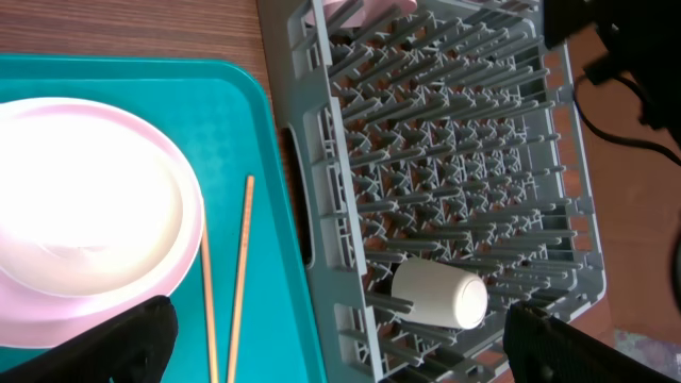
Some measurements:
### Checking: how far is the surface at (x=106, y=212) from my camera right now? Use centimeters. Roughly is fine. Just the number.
28

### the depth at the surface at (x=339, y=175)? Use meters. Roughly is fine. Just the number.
0.32

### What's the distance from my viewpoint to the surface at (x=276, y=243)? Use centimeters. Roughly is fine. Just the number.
37

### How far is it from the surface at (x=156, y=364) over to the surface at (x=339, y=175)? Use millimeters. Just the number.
241

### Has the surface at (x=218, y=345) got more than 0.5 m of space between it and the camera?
No.

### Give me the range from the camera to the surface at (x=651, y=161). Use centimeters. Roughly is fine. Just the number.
70

